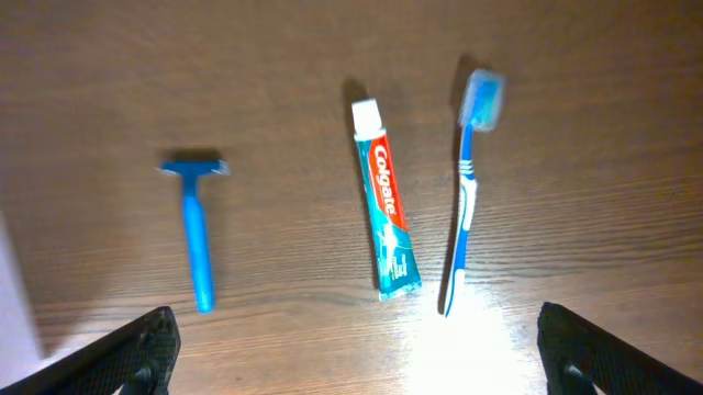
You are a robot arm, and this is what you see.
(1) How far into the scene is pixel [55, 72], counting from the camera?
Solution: 23.8 cm
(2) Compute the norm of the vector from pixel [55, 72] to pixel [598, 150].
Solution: 39.1 cm
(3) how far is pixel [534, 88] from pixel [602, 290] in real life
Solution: 17.7 cm
